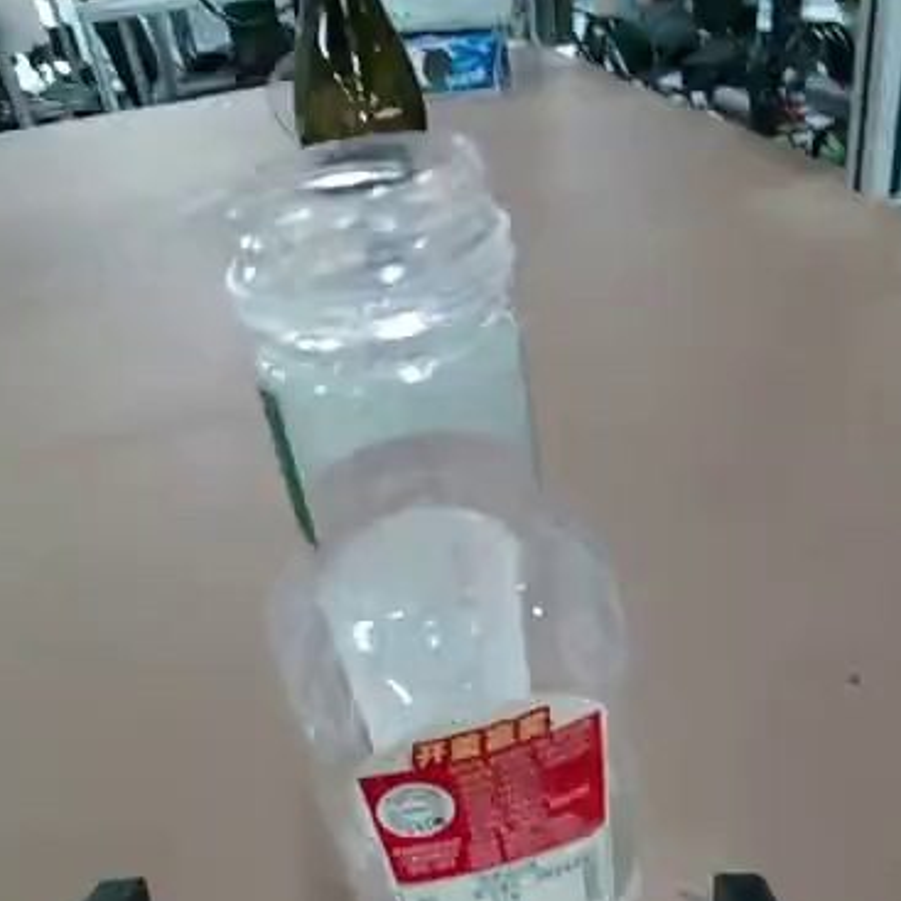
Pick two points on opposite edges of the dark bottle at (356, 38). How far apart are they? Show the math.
Actual size: about 6.4 cm
Endpoints: (295, 51), (396, 31)
Size in the image = sqrt((396 - 295)^2 + (51 - 31)^2) = 103 px
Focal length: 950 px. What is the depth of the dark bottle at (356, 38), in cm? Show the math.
Depth = focal length * actual size / size in the image = 950 * 6.4 / 103 = 59.0 cm
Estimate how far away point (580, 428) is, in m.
0.48
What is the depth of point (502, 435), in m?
0.14
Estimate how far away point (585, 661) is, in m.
0.16
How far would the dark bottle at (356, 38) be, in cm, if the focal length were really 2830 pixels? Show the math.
Depth = focal length * actual size / size in the image = 2830 * 6.4 / 103 = 175.8 cm
